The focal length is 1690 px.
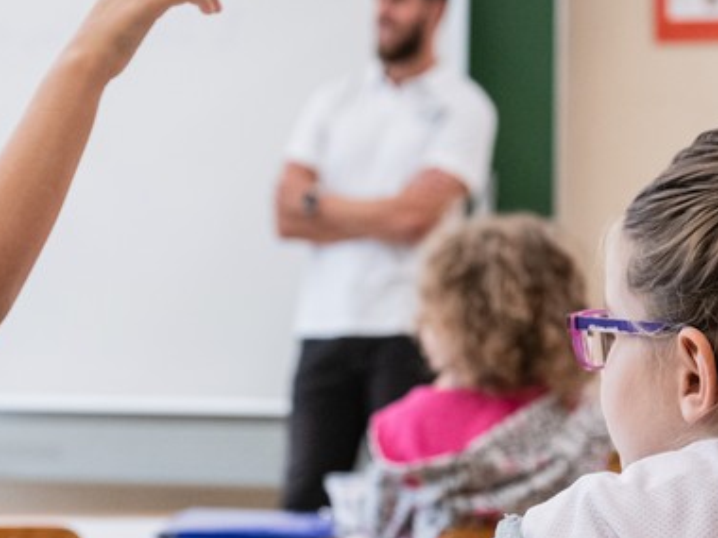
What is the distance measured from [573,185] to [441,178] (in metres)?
0.77

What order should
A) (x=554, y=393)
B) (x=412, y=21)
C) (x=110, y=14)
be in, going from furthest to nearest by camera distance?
(x=412, y=21) > (x=554, y=393) > (x=110, y=14)

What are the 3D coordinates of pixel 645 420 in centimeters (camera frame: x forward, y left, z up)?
(125, -21, -11)

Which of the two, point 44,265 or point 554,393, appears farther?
point 44,265

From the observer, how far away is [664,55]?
468 cm

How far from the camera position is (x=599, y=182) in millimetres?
4668

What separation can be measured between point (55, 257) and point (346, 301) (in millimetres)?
997

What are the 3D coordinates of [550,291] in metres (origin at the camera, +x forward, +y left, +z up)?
(2.37, -0.26, -0.03)

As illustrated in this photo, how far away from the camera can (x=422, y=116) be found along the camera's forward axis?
163 inches

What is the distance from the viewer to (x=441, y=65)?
440 cm

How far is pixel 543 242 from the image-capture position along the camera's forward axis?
2.47m

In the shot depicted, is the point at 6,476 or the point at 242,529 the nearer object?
the point at 242,529

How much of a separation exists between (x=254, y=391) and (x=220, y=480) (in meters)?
0.26

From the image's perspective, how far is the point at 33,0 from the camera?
14.9ft

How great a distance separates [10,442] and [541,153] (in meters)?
1.60

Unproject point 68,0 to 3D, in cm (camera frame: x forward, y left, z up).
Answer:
(454, 78, 72)

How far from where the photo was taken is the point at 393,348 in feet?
12.8

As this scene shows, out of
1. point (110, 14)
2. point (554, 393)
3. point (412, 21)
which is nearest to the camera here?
point (110, 14)

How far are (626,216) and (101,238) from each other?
3.38 m

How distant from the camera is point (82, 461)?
448cm

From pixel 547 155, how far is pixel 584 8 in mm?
472

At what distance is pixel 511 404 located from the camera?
236 cm

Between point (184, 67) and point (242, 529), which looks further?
point (184, 67)
